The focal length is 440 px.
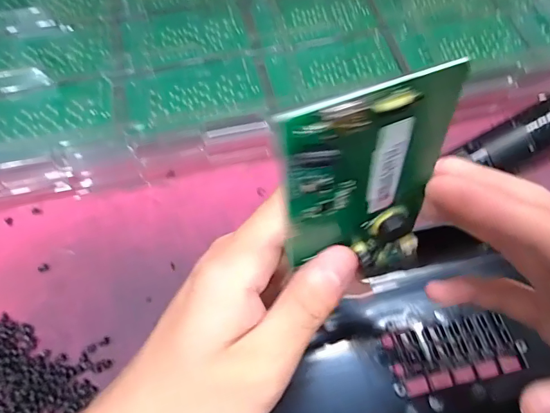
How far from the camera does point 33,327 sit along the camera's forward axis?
0.300 metres

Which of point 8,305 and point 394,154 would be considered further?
point 8,305

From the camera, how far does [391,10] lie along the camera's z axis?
391 mm

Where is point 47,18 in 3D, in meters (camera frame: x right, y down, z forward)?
(-0.201, -0.168, 0.386)

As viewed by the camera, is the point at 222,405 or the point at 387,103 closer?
the point at 387,103

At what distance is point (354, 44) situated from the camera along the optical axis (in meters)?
0.374

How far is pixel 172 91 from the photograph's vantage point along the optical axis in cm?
35.2

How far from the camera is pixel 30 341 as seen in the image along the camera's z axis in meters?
0.295

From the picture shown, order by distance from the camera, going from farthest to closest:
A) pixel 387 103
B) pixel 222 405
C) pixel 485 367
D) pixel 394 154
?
pixel 485 367
pixel 222 405
pixel 394 154
pixel 387 103

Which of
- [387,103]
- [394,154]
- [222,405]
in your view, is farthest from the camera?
[222,405]

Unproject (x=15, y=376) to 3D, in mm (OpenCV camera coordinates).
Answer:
(-157, 101, 283)

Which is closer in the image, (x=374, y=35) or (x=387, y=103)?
(x=387, y=103)

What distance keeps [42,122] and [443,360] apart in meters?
0.330

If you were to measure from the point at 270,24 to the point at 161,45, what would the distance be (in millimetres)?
97

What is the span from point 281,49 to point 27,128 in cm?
20.9

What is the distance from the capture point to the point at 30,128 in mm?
337

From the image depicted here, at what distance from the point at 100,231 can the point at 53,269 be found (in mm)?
39

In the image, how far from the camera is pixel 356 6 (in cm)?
39.6

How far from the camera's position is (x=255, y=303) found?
0.173m

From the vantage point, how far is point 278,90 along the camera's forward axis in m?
0.354

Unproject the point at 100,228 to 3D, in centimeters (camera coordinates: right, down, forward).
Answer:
(-12.6, 1.4, 32.7)

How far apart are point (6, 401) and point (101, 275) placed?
0.282ft

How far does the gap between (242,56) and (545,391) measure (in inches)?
12.08
